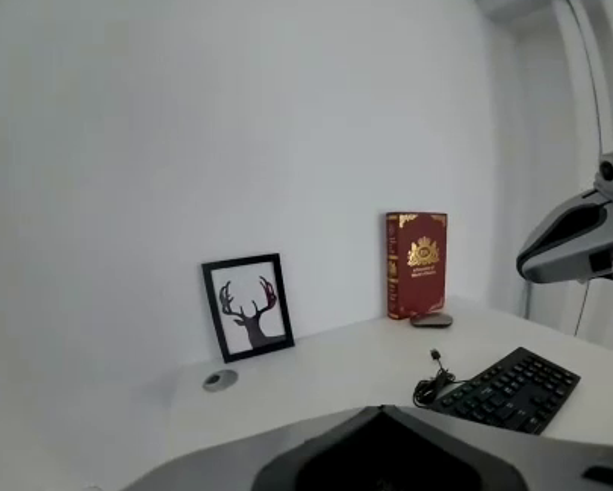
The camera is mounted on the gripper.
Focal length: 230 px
more distant of the surface at x=445, y=178 / the surface at x=164, y=279: The surface at x=445, y=178
the surface at x=482, y=209 depth (from camera): 0.643m
the surface at x=291, y=150 camera distance: 0.486m
the surface at x=466, y=209 vs the surface at x=503, y=335 depth delta: 0.275m
straight-line distance the surface at x=503, y=335 to the surface at x=291, y=150: 0.612m
